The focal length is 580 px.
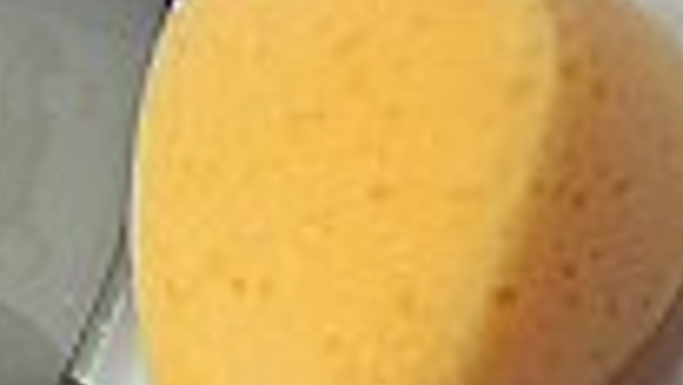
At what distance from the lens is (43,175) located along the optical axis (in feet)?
0.882

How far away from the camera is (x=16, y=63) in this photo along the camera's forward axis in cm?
25.0

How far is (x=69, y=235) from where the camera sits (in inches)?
11.28

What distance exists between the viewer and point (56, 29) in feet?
0.867

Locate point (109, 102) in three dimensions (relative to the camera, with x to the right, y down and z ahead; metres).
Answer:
(-0.119, -0.046, 0.288)

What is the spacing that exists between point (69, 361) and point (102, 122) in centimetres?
14.4

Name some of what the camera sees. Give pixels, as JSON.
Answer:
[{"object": "sponge", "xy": [374, 222]}]

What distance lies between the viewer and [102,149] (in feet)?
0.949

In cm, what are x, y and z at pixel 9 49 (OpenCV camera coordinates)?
(-14.7, -6.4, 24.7)

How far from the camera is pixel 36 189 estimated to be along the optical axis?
26.7 cm

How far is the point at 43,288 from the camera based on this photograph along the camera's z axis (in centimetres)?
28.6

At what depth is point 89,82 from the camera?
0.914ft

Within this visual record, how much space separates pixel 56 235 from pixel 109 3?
0.397 feet
